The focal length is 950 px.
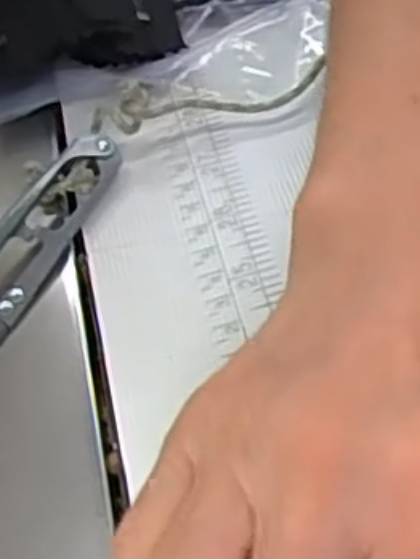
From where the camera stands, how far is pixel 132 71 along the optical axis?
33.3 centimetres

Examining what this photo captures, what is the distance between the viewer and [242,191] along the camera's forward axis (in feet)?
0.995

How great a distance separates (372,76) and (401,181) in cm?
3.9

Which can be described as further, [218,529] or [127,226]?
[127,226]

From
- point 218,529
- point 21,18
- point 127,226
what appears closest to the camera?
point 218,529

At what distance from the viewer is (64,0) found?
0.343 meters

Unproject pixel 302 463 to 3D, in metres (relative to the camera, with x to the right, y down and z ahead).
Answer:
(0.017, 0.033, 0.177)

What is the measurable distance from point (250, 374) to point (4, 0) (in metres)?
0.210

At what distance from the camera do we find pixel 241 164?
1.022 ft

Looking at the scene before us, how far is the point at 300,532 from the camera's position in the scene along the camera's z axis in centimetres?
17.5

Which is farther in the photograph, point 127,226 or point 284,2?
point 284,2

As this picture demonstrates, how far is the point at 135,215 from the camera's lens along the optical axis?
0.303m

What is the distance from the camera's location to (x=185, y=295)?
28.0 cm

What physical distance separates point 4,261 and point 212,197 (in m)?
0.066

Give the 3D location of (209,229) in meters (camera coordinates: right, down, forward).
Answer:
(0.000, -0.016, 0.294)

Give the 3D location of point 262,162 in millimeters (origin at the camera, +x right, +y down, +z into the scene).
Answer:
(17, -39, 311)

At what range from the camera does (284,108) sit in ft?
1.050

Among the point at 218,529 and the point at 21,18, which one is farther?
the point at 21,18

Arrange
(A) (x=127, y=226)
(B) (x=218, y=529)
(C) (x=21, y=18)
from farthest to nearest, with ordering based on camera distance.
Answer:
1. (C) (x=21, y=18)
2. (A) (x=127, y=226)
3. (B) (x=218, y=529)

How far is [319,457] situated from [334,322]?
39 mm

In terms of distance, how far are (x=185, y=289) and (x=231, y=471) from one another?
0.101 metres

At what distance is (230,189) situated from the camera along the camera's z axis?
0.998ft

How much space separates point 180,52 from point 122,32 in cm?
2.1
